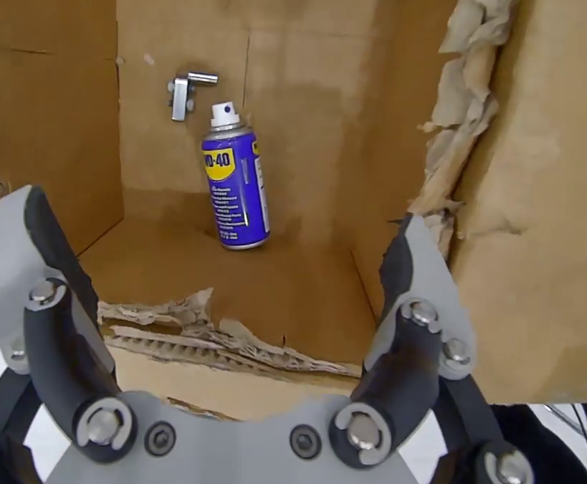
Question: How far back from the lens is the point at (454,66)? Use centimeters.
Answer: approximately 15.0 cm

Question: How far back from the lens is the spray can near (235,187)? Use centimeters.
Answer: approximately 25.8 cm

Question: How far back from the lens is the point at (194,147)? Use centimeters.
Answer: approximately 28.7 cm

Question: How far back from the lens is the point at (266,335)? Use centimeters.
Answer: approximately 21.3 cm

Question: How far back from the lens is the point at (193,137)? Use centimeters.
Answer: approximately 28.3 cm

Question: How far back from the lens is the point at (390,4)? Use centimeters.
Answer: approximately 24.3 cm

